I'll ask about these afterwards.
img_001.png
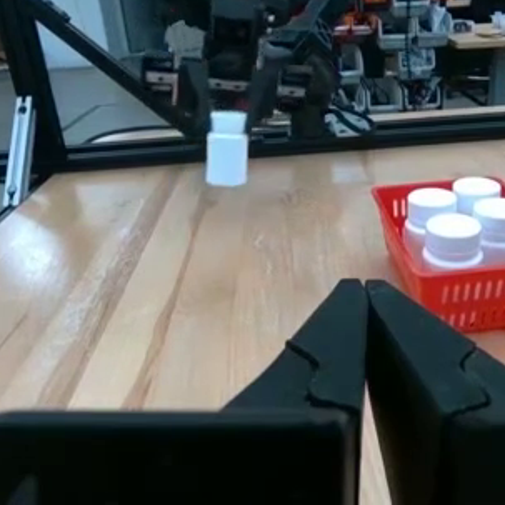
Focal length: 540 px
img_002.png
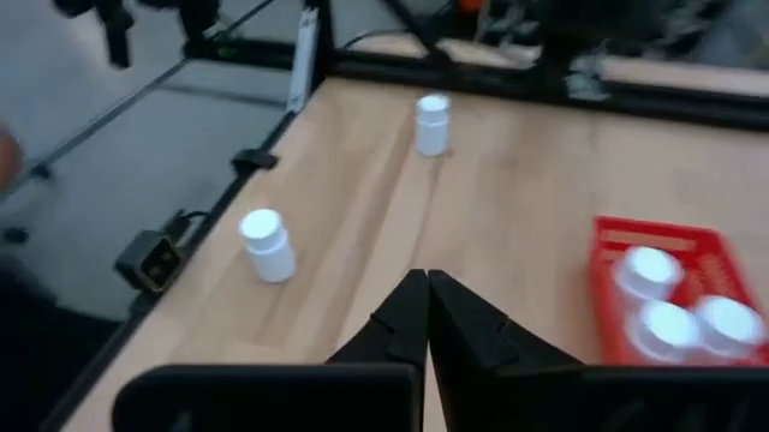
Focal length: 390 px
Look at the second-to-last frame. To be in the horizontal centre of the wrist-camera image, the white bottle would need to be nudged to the left.
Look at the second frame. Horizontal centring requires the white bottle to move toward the right.
